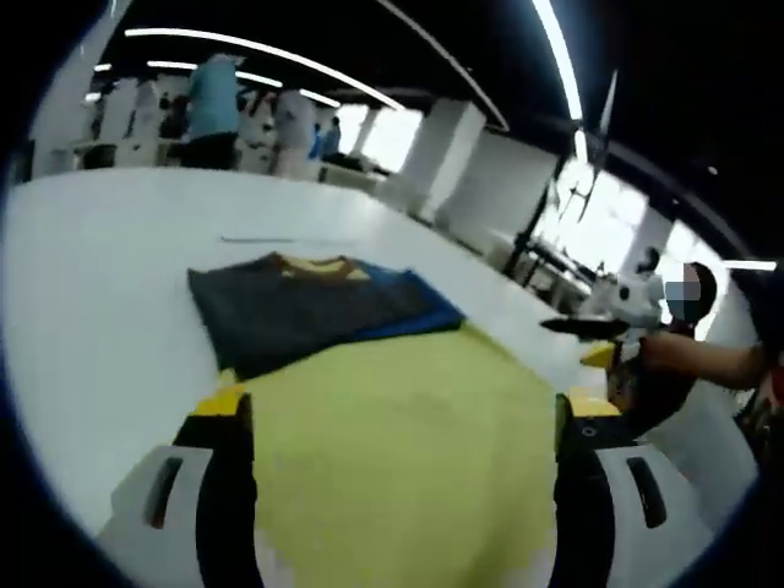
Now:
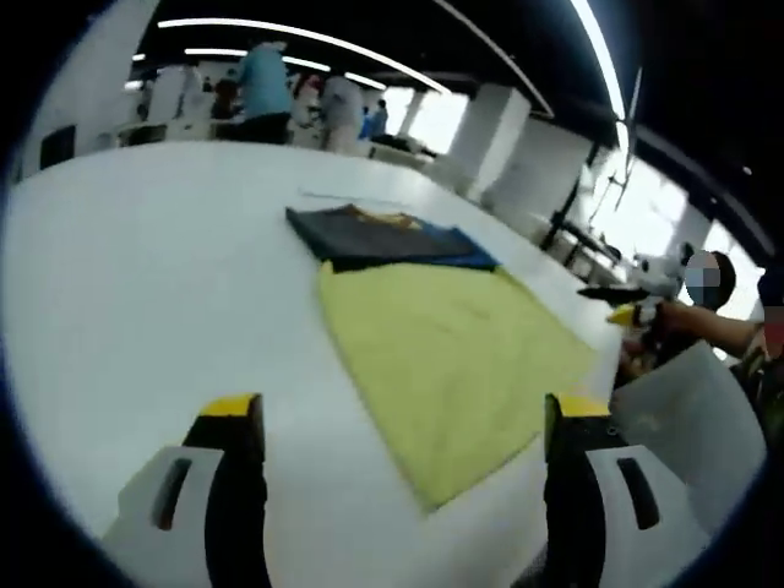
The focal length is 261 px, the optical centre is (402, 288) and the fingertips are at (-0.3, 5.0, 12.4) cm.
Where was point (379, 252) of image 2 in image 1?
[307, 337]
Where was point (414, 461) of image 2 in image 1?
out of view
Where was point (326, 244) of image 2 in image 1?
[234, 331]
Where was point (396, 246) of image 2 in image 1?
[331, 319]
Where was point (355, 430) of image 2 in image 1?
out of view
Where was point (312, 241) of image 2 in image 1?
[216, 327]
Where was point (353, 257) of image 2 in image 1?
[269, 353]
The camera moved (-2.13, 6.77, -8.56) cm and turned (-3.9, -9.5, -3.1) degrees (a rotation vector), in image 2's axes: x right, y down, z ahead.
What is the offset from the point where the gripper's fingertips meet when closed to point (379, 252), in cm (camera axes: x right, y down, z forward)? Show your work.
Match in image 1: (307, 337)
Lens distortion: small
Corrected for the turn = (307, 337) rotated by (3.9, 9.5, 3.1) degrees = (352, 313)
Parallax in y = 313 − 252 = 61 px
Pixels from centre = 313 − 288 = 25 px
Depth = (focal length × move down − pixels from centre × move ahead) ÷ parallax = (261 × 6.77 − 25 × (-8.56)) ÷ 61 = (1766.97 − (-214)) ÷ 61 = 1980.97 ÷ 61 = 32.5 cm
Right of the camera = (x − centre x) × depth ÷ focal length = (379 − 402) × 32.5 ÷ 261 = -2.9 cm
Down from the camera = (y − centre y) × depth ÷ focal length = (252 − 288) × 32.5 ÷ 261 = -4.5 cm
Offset = (right, down, depth) − fingertips = (-2.9, -4.5, 32.5) − (-0.3, 5.0, 12.4) = (-2.6, -9.5, 20.1) cm
Would closing now pinch that exact spot? no
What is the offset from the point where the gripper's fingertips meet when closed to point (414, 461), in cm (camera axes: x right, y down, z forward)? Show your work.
Match in image 1: out of view, so can't triangulate
Estimated depth ≈ 13.3 cm
Right of the camera ≈ 0.7 cm
Down from the camera ≈ 10.5 cm
Offset = (right, down, depth) − fingertips = (0.7, 10.5, 13.3) − (-0.3, 5.0, 12.4) = (1.0, 5.5, 0.9) cm
Would closing now pinch that exact spot? no
